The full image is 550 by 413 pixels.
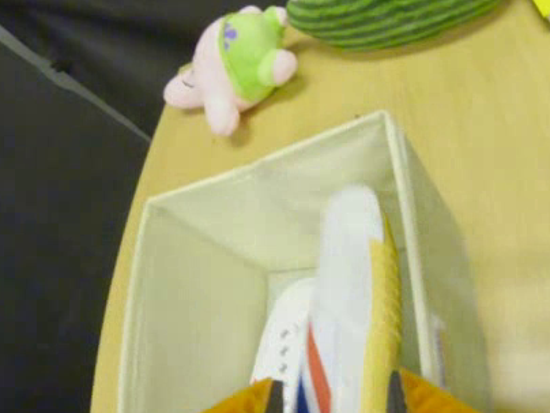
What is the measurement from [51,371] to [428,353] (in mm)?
1103

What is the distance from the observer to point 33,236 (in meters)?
0.931

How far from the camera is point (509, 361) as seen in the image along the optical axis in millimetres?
270

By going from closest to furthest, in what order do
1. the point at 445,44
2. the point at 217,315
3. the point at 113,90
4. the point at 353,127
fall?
the point at 353,127, the point at 217,315, the point at 445,44, the point at 113,90

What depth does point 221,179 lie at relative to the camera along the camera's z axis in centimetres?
29.4

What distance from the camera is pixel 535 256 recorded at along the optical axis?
30.2cm

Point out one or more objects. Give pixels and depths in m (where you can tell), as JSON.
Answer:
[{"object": "white open-topped storage box", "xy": [192, 255], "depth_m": 0.361}, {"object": "white shoe", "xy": [350, 297]}]

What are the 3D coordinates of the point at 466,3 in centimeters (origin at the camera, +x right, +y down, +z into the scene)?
(20.8, -26.6, 41.1)

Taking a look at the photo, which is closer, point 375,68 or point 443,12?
point 443,12

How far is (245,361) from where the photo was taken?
0.381m

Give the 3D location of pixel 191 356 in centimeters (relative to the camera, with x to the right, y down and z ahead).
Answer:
(-7.0, 13.6, 32.9)

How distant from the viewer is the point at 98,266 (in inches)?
41.84

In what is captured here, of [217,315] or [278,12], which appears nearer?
[217,315]

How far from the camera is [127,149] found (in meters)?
1.101

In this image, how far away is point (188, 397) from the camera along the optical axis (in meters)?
0.309

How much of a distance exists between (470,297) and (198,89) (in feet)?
1.571

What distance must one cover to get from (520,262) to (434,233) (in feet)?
0.452

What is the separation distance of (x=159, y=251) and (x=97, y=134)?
823 millimetres
